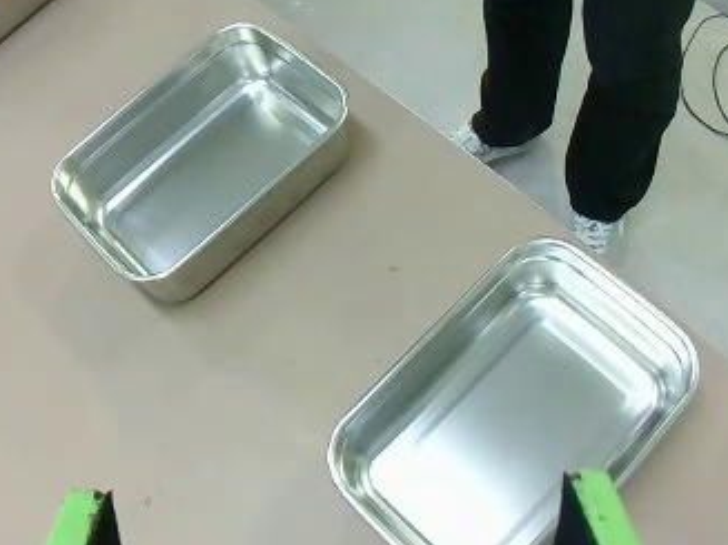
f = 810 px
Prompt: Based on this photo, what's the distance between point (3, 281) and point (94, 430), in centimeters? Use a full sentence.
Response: Between point (3, 281) and point (94, 430), the distance is 14.2 cm.

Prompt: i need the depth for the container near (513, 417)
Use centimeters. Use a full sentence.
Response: The camera is separated from the container near (513, 417) by 45.8 cm.

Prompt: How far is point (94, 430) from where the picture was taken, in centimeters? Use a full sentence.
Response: The distance from the camera to point (94, 430) is 48.3 cm.

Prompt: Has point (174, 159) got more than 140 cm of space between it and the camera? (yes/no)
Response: no

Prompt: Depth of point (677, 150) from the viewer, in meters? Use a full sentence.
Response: Looking through the camera, point (677, 150) is about 1.540 m away.

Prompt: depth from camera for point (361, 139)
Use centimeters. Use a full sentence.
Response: Measured from the camera, point (361, 139) is 55.1 cm away.

